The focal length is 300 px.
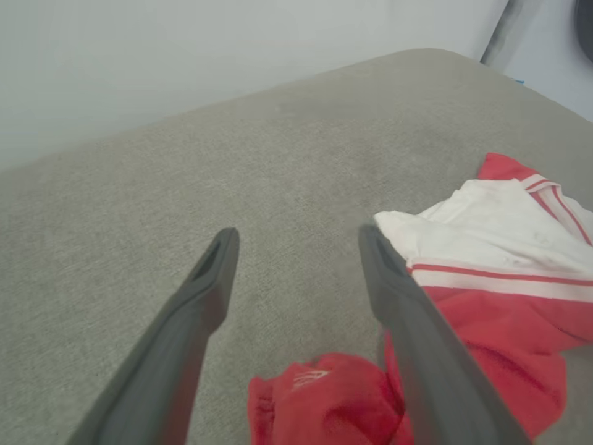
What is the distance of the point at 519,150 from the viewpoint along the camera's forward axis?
0.329 metres

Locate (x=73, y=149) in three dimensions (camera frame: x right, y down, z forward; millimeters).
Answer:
(-243, -80, 333)

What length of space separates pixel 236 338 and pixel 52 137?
0.459 m

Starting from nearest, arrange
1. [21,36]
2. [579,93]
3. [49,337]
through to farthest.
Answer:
[49,337]
[21,36]
[579,93]

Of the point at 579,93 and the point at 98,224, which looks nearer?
the point at 98,224

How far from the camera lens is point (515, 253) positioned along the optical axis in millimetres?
188

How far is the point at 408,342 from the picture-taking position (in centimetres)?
6.7

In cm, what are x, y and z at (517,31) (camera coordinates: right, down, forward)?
(70.3, -60.7, 87.5)

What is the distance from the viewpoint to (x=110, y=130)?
0.489 m

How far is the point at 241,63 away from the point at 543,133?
1.585 feet

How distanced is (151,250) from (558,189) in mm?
346

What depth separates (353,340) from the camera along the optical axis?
0.197m

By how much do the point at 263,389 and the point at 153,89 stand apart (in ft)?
1.607

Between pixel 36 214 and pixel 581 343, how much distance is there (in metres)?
0.424

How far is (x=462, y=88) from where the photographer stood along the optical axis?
0.418 metres

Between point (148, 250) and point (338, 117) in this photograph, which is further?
point (338, 117)

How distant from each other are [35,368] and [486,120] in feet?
1.603

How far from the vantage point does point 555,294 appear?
174 millimetres

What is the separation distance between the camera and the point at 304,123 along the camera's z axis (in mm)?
343

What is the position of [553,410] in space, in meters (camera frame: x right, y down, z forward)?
(0.130, 0.096, 0.143)

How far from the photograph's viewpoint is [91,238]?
0.792 feet

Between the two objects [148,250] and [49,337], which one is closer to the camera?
[49,337]

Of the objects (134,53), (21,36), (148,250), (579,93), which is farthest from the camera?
(579,93)
